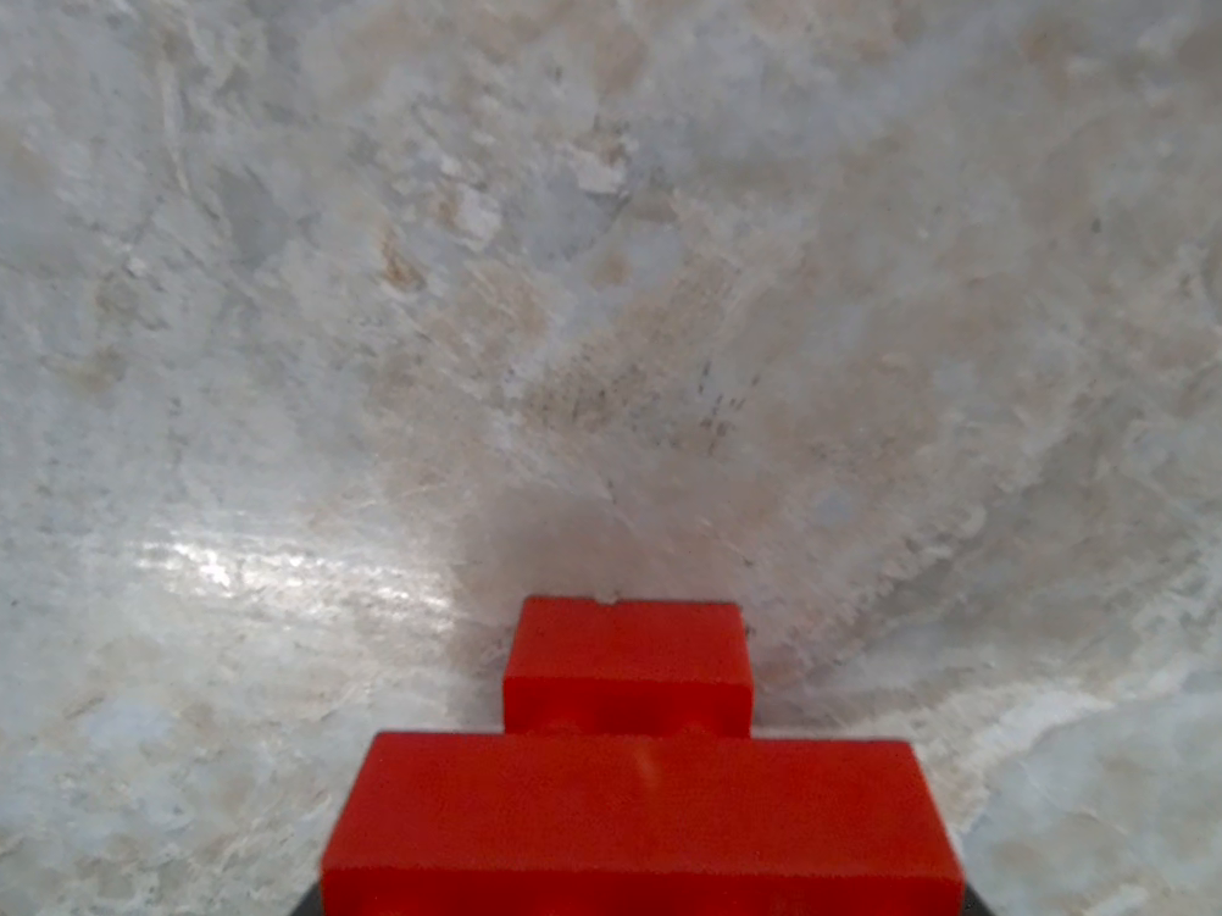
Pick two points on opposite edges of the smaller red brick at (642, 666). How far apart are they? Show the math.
Actual span ≈ 3.1 cm
Endpoints: (507, 664), (750, 669)
Apparent span = sqrt((750 - 507)^2 + (669 - 664)^2) = 243 px
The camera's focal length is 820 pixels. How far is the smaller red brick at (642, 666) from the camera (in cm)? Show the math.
Distance from the camera = focal length * actual span / apparent span = 820 * 3.1 / 243 = 10.5 cm
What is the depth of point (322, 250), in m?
0.105
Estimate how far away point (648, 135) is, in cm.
10.1
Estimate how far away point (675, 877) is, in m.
0.081
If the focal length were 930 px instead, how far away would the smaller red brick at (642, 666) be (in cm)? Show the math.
Distance from the camera = focal length * actual span / apparent span = 930 * 3.1 / 243 = 11.9 cm
